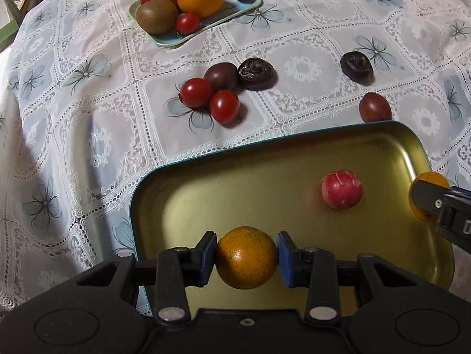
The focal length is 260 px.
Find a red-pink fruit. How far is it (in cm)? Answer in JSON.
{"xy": [341, 189], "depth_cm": 21.4}
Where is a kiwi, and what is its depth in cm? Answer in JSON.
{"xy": [156, 15], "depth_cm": 28.0}
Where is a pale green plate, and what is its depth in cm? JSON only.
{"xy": [239, 10], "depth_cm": 33.8}
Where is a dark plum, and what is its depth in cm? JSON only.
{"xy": [221, 75], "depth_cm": 26.3}
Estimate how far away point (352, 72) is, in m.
0.283
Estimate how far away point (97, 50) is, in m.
0.282
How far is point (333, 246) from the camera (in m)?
0.237
